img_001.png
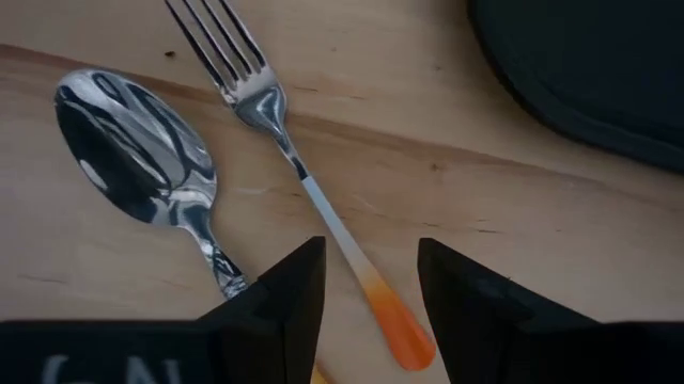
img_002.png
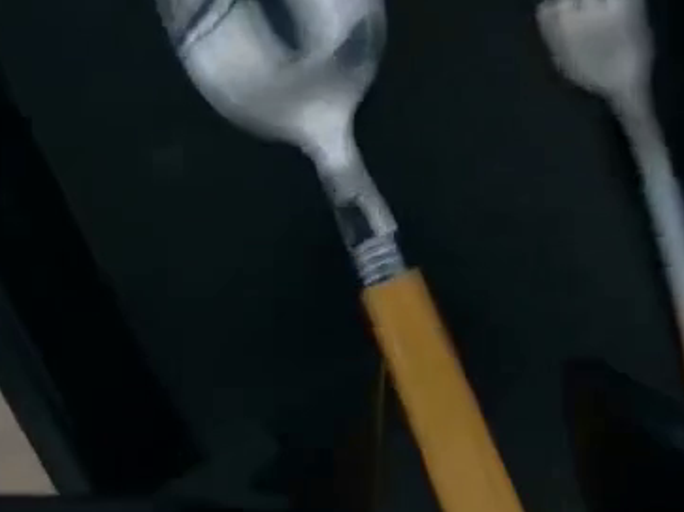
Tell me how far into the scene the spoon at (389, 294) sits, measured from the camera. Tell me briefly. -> Around 4.8 inches.
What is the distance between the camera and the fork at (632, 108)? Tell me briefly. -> The fork at (632, 108) sits about 5.2 inches away.
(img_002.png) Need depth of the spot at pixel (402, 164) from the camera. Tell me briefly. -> It's roughly 5.3 inches from the lens.
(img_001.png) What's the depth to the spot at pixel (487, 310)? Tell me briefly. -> Depth: 2.6 inches.
